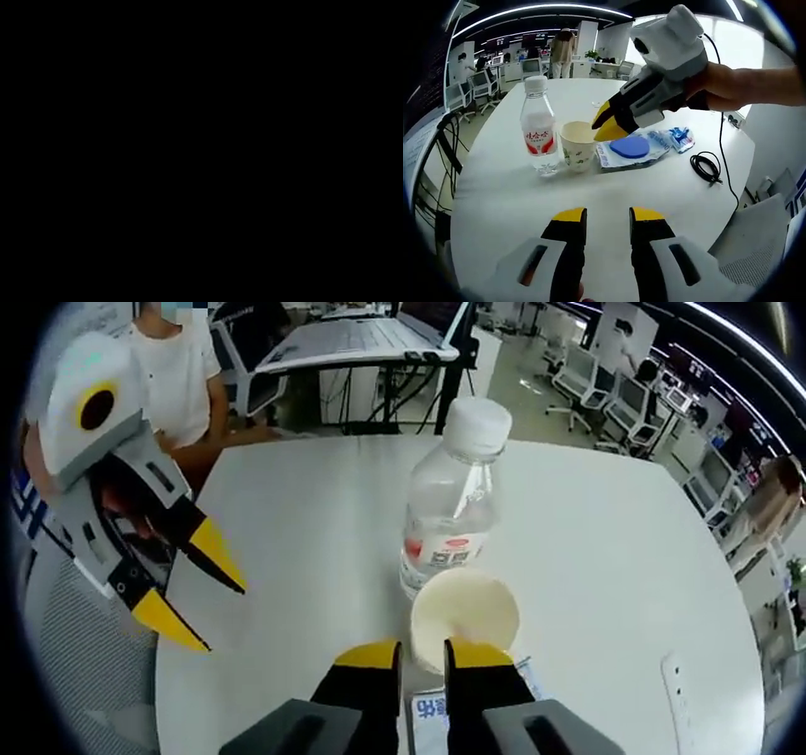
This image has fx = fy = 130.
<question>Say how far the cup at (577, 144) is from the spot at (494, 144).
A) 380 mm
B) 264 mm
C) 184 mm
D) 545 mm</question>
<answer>B</answer>
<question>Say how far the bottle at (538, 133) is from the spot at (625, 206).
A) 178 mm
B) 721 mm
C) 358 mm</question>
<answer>A</answer>
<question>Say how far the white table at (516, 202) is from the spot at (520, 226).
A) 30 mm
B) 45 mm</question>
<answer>B</answer>
